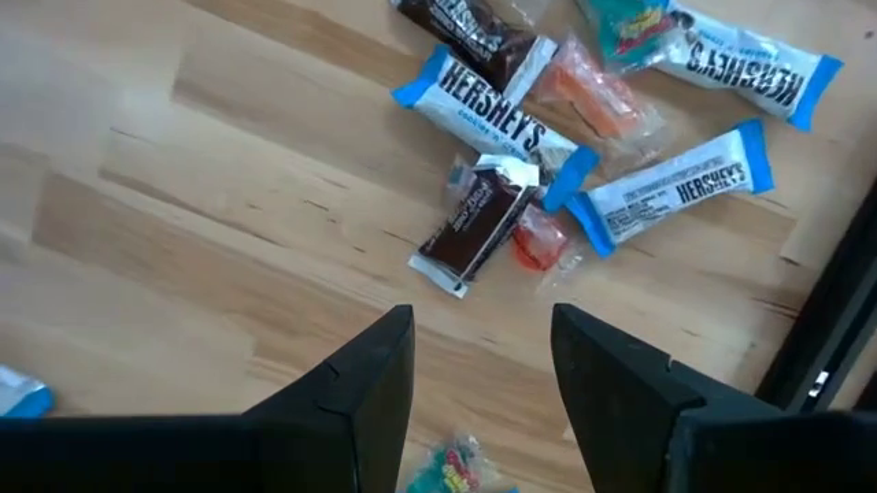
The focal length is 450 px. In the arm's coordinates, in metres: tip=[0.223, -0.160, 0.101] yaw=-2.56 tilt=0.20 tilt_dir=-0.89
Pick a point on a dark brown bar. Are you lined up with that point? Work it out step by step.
Dark brown bar: at (477, 225)
Spot straight below the gripper: (475, 252)
Gap right in the image ≈ 0.002 m
Gap up in the image ≈ 0.013 m
Image right, in the arm's axes = (cos(yaw), sin(yaw)) = (cos(-2.56), sin(-2.56)) = (-0.836, -0.549)
Image up, in the arm's axes = (-sin(yaw), cos(yaw)) = (0.549, -0.836)
Move = gap right × image right + gap up × image up = 0.002 × (-0.836, -0.549) + 0.013 × (0.549, -0.836) = (0.005, -0.012) m
Goal = tip + move = (0.223, -0.160) + (0.005, -0.012) = (0.228, -0.172) m
Length of the move = √(0.005² + (-0.012)²) = 0.013 m
Lined up (within 0.02 m)? 0.013 < 0.02, so yes
